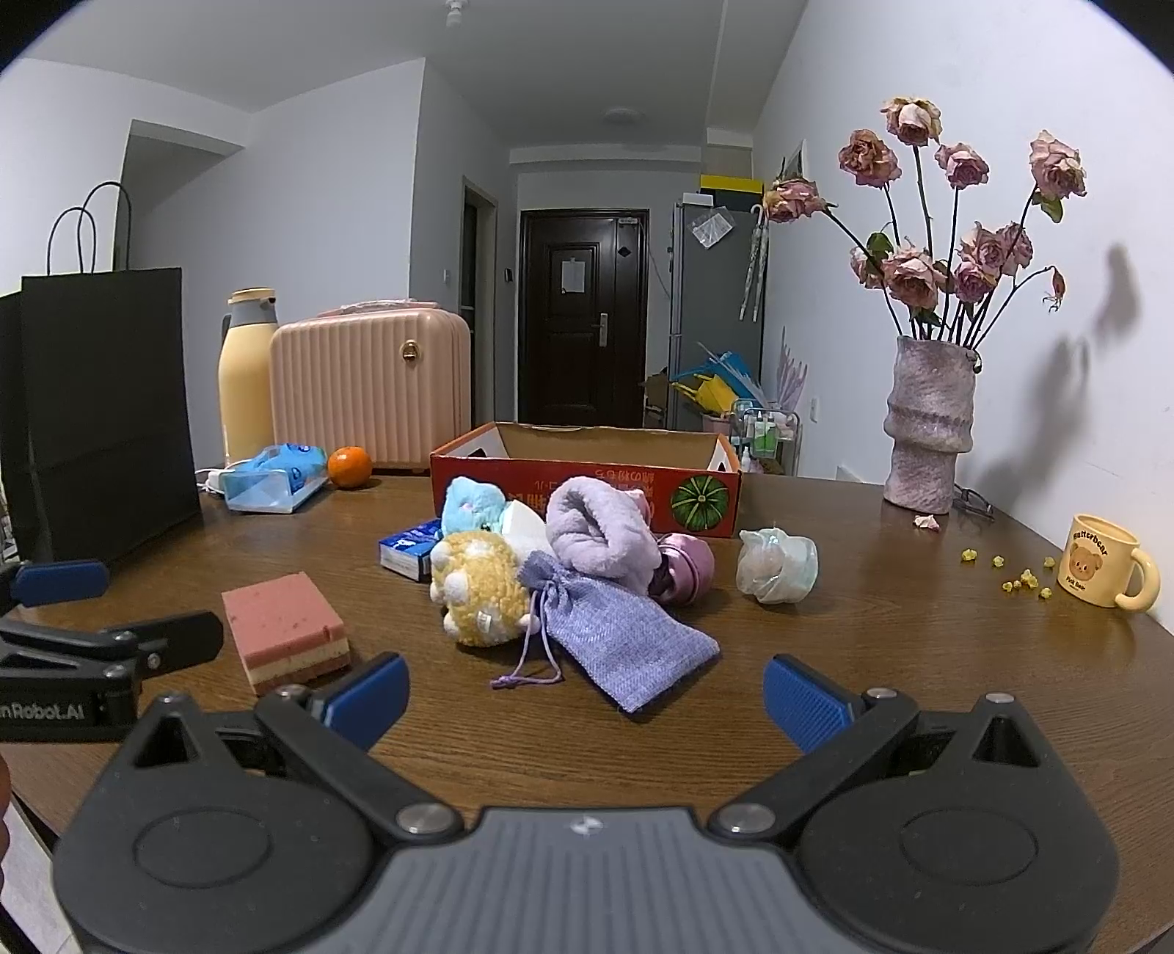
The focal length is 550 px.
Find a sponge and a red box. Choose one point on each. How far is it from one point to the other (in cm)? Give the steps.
Sponge: pixel (287, 634), depth ≈ 29.7 cm
Red box: pixel (687, 475), depth ≈ 54.2 cm
Offset across the image ≈ 30.9 cm
Depth offset = 54.2 − 29.7 = 24.5 cm
Straight-line distance = √(offset across the image² + depth offset²) = √(30.9² + 24.5²) = 39.4 cm
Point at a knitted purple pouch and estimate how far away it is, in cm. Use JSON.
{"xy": [633, 650], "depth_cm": 31.7}
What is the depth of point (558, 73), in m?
2.592
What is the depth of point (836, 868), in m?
0.045
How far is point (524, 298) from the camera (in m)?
4.851
